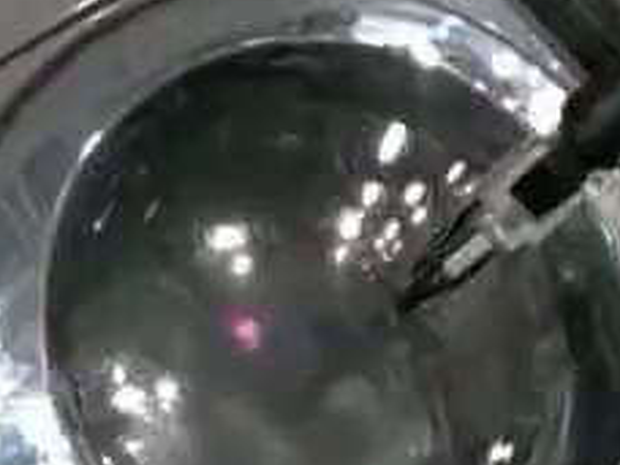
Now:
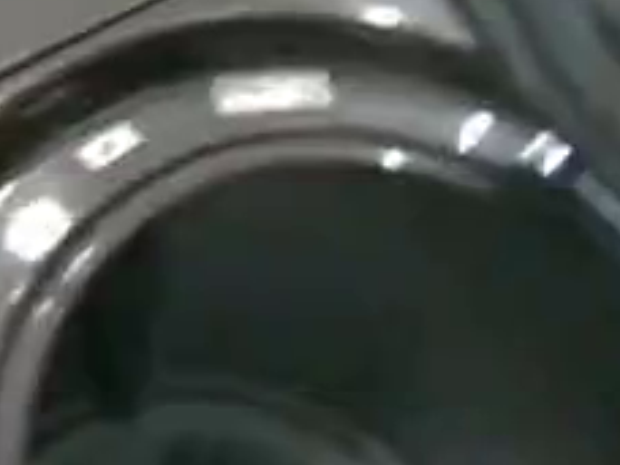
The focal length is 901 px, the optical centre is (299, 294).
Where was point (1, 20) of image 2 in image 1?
out of view
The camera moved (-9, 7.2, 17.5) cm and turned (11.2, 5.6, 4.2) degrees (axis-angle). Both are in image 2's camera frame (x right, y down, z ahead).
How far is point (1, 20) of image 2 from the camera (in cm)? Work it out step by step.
Same point in image 1: out of view, so can't triangulate
Depth ≈ 50.7 cm
